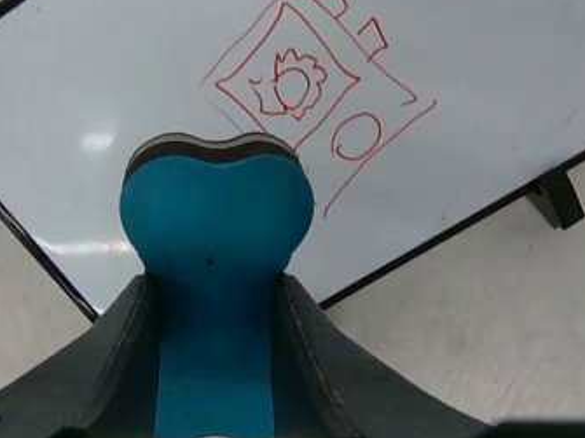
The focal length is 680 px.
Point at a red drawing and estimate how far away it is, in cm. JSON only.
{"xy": [306, 79], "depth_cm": 31.1}
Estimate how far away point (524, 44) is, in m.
0.314
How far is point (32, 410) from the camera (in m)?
0.076
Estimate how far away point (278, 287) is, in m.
0.132
